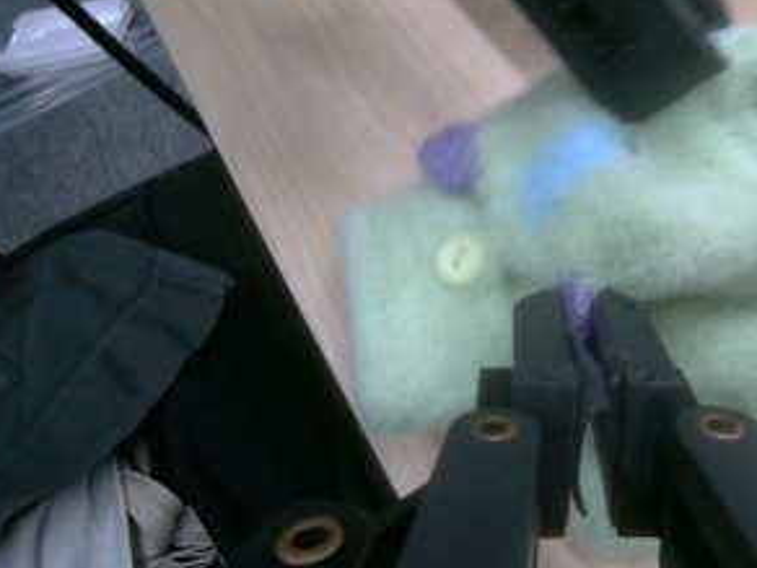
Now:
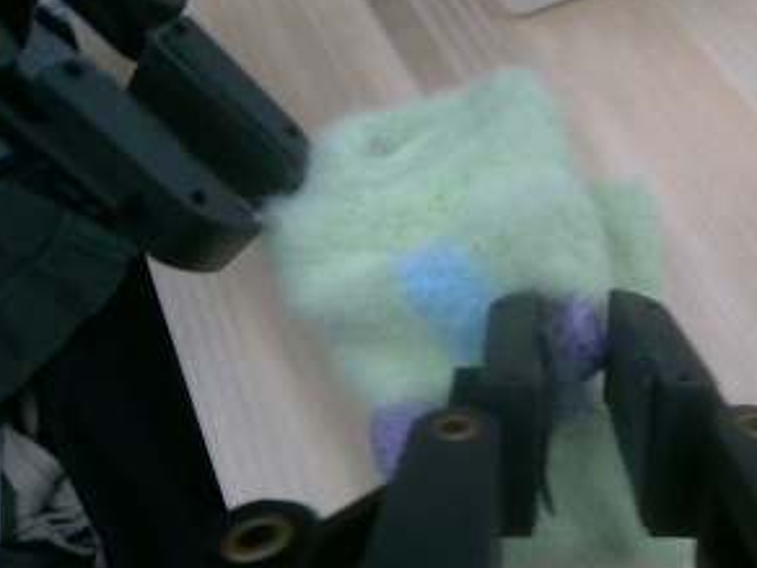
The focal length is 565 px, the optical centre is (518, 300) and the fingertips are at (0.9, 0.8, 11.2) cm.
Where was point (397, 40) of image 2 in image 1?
[490, 32]
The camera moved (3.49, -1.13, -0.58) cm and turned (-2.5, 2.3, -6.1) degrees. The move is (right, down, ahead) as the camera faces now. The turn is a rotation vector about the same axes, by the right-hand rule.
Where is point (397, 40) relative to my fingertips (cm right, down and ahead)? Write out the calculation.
Same point in image 1: (490, 32)
Lens distortion: small
With the camera's turn undone = (490, 32) rotated by (2.5, -2.3, 6.1) degrees = (497, -2)
Parallax in x = 497 − 397 = 100 px
Pixels from centre = 497 − 518 = -21 px
Depth = (focal length × move right − pixels from centre × move ahead) ÷ parallax = (565 × 3.49 − (-21) × (-0.58)) ÷ 100 = (1971.85 − 12.18) ÷ 100 = 1959.67 ÷ 100 = 19.6 cm
Right of the camera = (x − centre x) × depth ÷ focal length = (397 − 518) × 19.6 ÷ 565 = -4.2 cm
Down from the camera = (y − centre y) × depth ÷ focal length = (40 − 300) × 19.6 ÷ 565 = -9.0 cm
From the fingertips = (right, down, depth) − fingertips = (-4.2, -9.0, 19.6) − (0.9, 0.8, 11.2) = (-5.1, -9.8, 8.4) cm
Between the fingers? no
